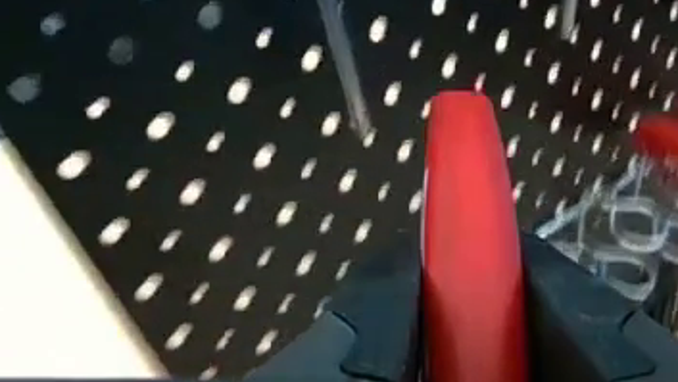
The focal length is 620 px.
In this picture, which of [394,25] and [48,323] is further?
[48,323]

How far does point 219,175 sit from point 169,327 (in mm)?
60

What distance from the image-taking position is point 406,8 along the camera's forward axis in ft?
0.681

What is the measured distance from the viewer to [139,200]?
198mm

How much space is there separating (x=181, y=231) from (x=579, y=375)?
166 mm

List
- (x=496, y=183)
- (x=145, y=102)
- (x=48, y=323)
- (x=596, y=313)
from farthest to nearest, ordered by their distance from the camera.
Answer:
1. (x=48, y=323)
2. (x=145, y=102)
3. (x=496, y=183)
4. (x=596, y=313)

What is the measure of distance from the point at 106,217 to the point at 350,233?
0.295 feet

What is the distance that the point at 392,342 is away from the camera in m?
0.068

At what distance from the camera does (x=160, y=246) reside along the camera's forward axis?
0.686ft

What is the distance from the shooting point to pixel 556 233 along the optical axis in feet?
0.989

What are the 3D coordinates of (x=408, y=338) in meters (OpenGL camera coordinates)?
(0.008, -0.016, -0.069)

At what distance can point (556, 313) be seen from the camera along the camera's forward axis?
0.236 ft

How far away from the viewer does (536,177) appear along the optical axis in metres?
0.284

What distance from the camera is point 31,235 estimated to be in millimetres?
772

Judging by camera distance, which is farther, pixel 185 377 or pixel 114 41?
pixel 185 377

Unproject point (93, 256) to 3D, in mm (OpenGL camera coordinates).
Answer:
(-75, -20, -200)

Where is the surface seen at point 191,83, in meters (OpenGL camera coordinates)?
(-0.043, 0.032, -0.186)

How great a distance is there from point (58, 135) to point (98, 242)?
0.038m

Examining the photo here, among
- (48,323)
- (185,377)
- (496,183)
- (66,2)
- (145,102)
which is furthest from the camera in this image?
(48,323)

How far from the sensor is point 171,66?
0.181 metres

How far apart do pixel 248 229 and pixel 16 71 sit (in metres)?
0.089

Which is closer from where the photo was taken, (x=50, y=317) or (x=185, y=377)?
(x=185, y=377)
